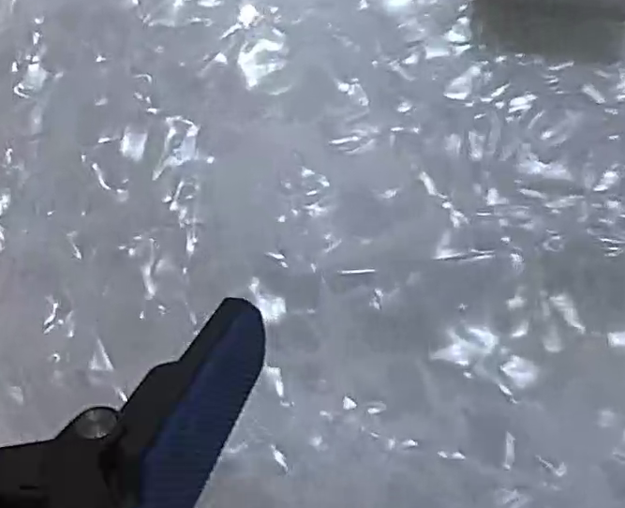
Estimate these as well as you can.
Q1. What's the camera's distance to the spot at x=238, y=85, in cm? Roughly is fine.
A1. 19 centimeters

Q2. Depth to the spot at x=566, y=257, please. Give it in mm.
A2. 160 millimeters

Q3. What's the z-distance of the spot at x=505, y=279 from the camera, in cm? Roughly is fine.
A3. 16 centimeters

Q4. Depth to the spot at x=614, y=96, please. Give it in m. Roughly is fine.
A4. 0.17 meters

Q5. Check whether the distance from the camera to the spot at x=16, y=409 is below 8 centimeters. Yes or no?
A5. no

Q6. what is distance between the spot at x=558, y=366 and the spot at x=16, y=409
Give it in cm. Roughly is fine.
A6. 18 centimeters

